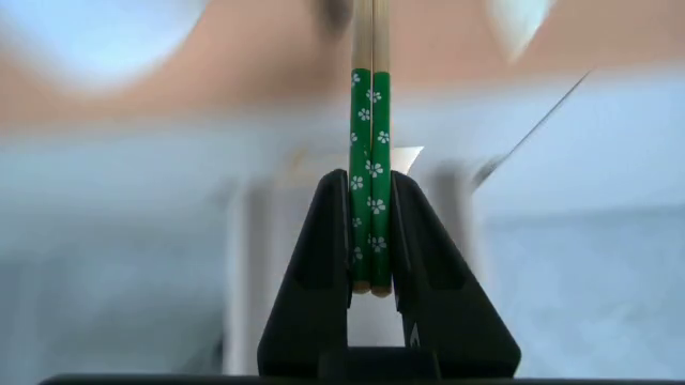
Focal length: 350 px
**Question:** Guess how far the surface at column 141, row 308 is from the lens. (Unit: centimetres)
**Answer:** 98

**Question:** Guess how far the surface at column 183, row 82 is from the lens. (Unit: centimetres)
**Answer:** 26

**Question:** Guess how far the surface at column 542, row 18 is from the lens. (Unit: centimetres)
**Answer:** 25

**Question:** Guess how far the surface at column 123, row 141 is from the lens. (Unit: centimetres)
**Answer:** 27

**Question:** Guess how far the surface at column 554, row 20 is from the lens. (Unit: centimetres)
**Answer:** 25

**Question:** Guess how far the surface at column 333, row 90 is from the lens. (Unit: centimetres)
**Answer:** 25

